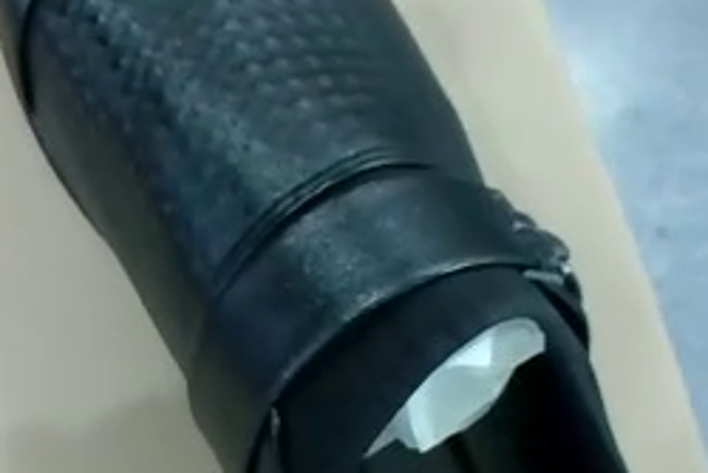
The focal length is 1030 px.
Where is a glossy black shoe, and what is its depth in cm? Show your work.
Position in the image: (233, 103)
Edges: (178, 362), (487, 189)
Apparent size = sqrt((487 - 178)^2 + (362 - 189)^2) = 354 px
Actual size ≈ 6.5 cm
Distance from the camera = focal length * actual size / apparent size = 1030 * 6.5 / 354 = 18.9 cm
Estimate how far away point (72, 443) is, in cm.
24.2
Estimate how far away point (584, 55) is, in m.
1.240
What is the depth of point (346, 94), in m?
0.188
